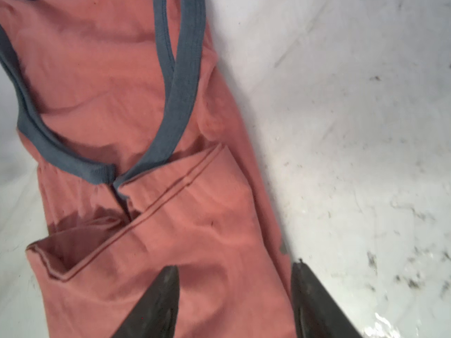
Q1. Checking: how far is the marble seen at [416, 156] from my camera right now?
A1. 5.0 inches

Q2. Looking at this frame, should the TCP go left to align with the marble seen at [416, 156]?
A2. no

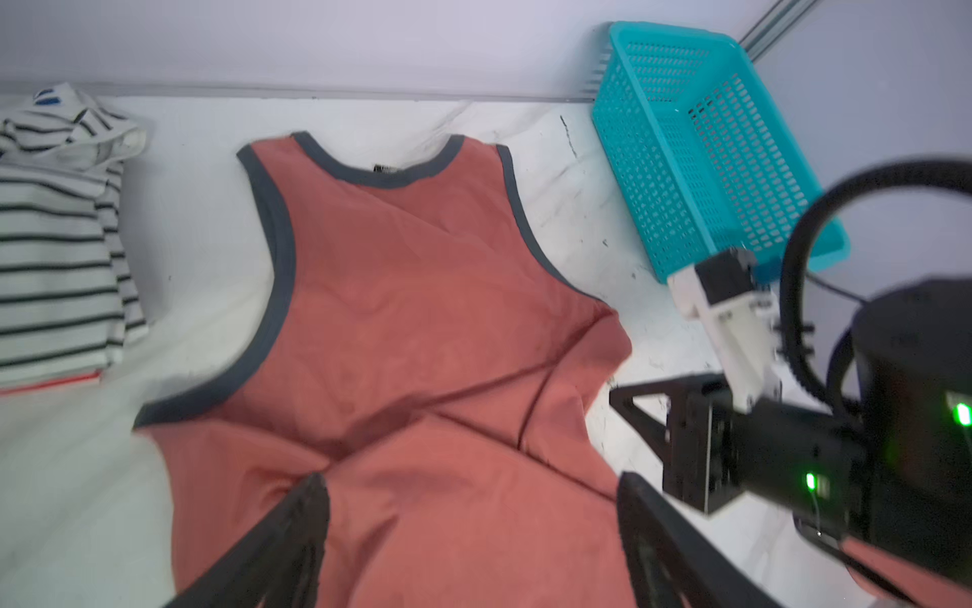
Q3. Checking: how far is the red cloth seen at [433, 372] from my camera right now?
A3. 13.3 inches

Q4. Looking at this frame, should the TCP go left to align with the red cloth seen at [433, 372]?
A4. yes

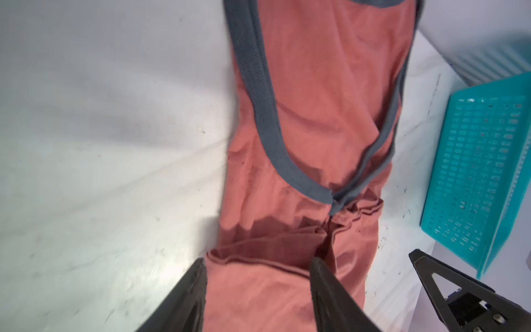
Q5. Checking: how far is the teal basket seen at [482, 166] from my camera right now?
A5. 12.0 inches

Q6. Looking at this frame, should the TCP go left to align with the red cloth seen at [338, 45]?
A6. no

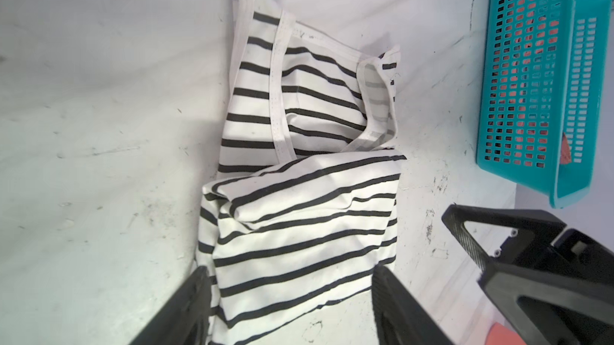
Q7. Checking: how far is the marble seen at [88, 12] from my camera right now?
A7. 5.6 inches

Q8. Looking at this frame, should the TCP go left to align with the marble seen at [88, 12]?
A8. yes

